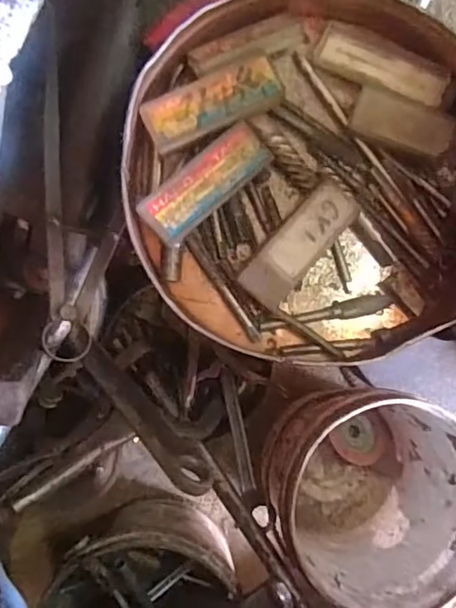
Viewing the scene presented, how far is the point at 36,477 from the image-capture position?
1.661 ft

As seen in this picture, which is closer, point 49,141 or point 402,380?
point 49,141

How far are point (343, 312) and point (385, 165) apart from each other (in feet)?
0.291

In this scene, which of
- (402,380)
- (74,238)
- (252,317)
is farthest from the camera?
(402,380)

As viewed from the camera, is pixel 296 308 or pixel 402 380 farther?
pixel 402 380

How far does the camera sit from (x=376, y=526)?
0.663 m

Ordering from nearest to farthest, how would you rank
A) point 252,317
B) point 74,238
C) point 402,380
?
point 252,317
point 74,238
point 402,380

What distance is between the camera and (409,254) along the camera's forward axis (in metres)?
0.317

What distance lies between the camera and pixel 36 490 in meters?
0.502

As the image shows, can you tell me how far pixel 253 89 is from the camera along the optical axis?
298 mm

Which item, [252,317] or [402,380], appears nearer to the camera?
[252,317]

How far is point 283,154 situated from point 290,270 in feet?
0.223

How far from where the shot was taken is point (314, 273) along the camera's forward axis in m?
0.324

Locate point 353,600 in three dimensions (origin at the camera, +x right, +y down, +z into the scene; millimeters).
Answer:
(115, 269, 519)

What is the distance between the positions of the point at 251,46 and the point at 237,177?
7.1 cm

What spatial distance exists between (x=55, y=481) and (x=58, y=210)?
10.92 inches

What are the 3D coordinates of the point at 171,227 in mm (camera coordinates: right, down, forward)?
(-29, -41, 297)

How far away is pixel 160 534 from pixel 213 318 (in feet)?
0.958

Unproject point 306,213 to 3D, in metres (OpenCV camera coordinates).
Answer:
(0.043, -0.049, 0.301)

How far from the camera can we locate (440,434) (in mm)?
576

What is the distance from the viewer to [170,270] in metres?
0.311

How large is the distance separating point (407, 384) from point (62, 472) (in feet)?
1.198

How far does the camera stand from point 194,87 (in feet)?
0.977
